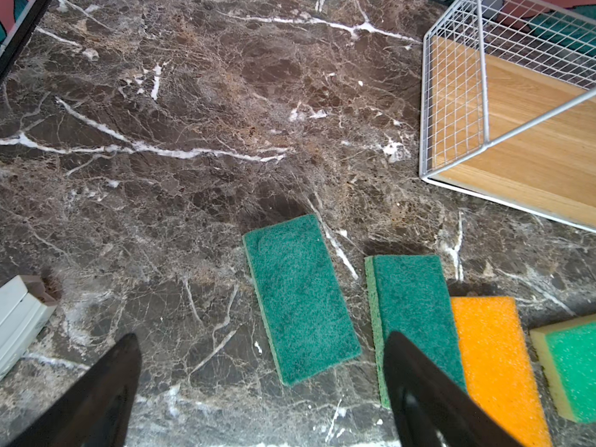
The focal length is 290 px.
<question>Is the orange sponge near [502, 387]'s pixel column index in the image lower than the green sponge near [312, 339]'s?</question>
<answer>no</answer>
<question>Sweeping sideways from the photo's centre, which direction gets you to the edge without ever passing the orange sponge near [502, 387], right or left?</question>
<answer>left</answer>
